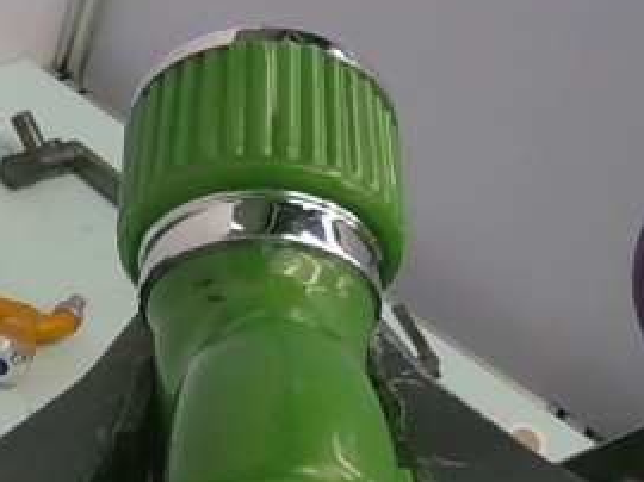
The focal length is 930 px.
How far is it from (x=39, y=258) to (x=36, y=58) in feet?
1.155

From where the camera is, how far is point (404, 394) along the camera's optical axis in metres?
0.105

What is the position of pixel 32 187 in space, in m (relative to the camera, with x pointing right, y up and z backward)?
(-0.260, 0.048, -0.819)

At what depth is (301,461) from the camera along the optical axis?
7.8 cm

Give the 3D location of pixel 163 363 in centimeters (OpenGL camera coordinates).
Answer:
(-1.8, -1.4, -10.4)

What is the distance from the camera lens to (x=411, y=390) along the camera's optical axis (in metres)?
0.107

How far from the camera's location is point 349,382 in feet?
0.293

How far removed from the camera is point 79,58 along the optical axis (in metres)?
1.041

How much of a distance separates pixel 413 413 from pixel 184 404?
0.024 metres

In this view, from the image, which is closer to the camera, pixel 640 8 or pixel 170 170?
pixel 170 170

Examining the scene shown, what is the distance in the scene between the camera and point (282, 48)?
0.114 m

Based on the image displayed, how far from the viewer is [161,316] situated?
10.5 cm

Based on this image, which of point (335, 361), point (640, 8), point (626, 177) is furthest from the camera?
point (626, 177)

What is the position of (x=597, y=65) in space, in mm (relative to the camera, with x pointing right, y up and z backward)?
(235, 151, -808)

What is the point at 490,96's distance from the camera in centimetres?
85.9

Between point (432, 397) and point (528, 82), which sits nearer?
point (432, 397)

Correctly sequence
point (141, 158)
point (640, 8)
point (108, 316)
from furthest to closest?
point (640, 8)
point (108, 316)
point (141, 158)

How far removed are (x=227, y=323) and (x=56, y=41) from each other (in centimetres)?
99.4

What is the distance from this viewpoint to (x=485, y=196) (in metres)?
0.895

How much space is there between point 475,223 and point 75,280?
1.271 ft

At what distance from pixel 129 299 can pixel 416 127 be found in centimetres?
32.8

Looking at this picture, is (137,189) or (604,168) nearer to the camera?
(137,189)

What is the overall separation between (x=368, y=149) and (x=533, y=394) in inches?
34.13
